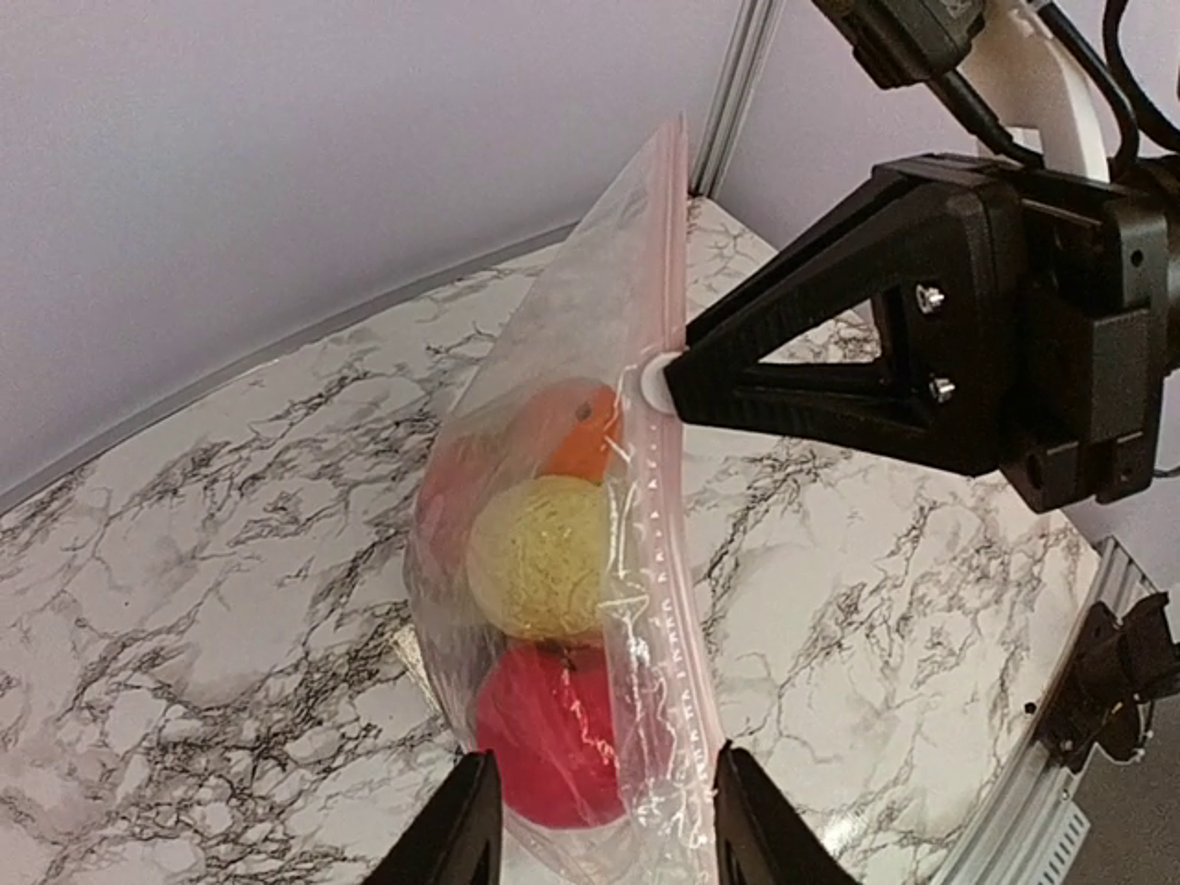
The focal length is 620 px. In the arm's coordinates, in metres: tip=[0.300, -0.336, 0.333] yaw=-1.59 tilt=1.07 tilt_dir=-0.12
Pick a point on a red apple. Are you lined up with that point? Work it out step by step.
Red apple: at (542, 708)
Where the gripper would land if lowered straight down: (550, 816)
Error right in the picture: about -0.005 m
Error up in the picture: about 0.033 m
Picture right, in the arm's axes = (cos(yaw), sin(yaw)) = (cos(-1.59), sin(-1.59)) = (-0.019, -1.000)
Picture up, in the arm's axes = (-sin(yaw), cos(yaw)) = (1.000, -0.019)
Move = error right * picture right + error up * picture up = -0.005 * (-0.019, -1.000) + 0.033 * (1.000, -0.019) = (0.033, 0.004) m
New position = tip + move = (0.300, -0.336) + (0.033, 0.004) = (0.333, -0.332) m
Distance to move = sqrt(0.033^2 + 0.004^2) = 0.033 m
Lined up (within 0.02 m)? 0.033 >= 0.02, so no
